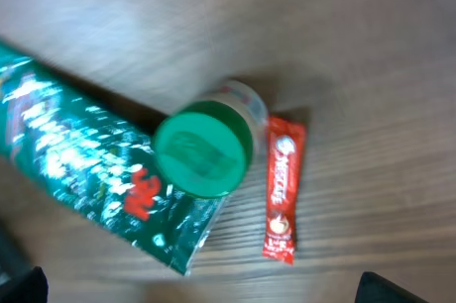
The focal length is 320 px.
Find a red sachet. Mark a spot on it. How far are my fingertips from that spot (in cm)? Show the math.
Where the fingertips would meet: pixel (200, 286), depth ≈ 9.5 cm
Red sachet: pixel (286, 133), depth ≈ 26.4 cm
Forward = object depth − fingertip depth = 26.4 − 9.5 = 16.9 cm
Right of the fingertips ≈ 7.1 cm
Down from the fingertips ≈ -6.4 cm
Total distance = √(forward² + right² + down²) = √(16.9² + 7.1² + (-6.4)²) = 19.4 cm
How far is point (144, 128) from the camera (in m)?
0.322
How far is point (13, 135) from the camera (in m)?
0.355
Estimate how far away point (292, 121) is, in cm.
26.7
